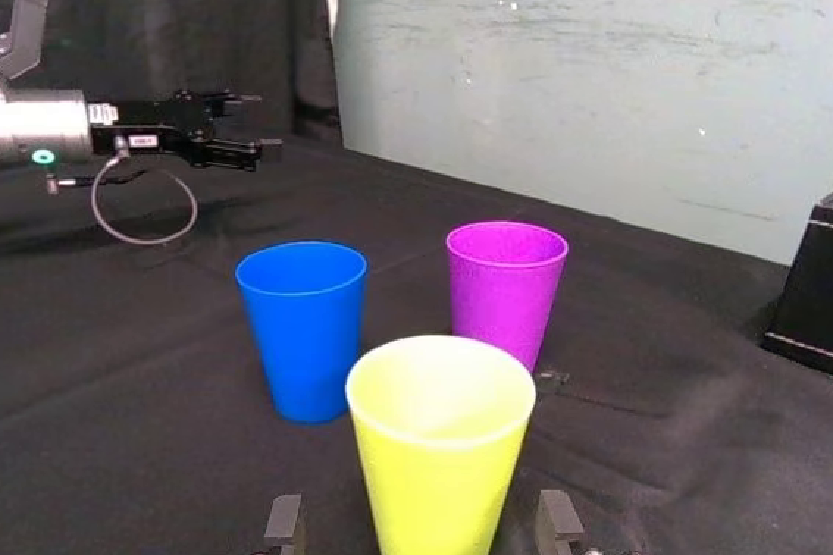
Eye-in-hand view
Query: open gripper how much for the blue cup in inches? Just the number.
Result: 2.1
